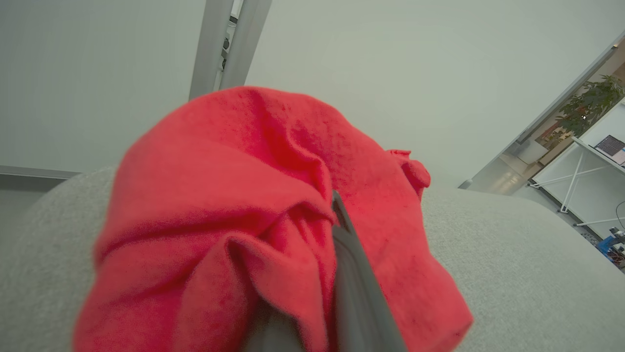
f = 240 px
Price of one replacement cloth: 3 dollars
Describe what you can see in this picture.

A bunched-up red cloth is at the dark gripper fingers above a light grey surface, with pale panels behind it and a plant and a white table off to the right.

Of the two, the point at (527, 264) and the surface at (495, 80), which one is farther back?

The surface at (495, 80)

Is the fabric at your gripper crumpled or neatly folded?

It is crumpled and bunched up.

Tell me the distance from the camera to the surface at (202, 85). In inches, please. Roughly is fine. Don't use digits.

Fifteen inches

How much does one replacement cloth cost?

3 dollars

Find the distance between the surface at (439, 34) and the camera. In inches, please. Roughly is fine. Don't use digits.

Eighteen inches

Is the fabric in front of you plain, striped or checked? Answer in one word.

Plain

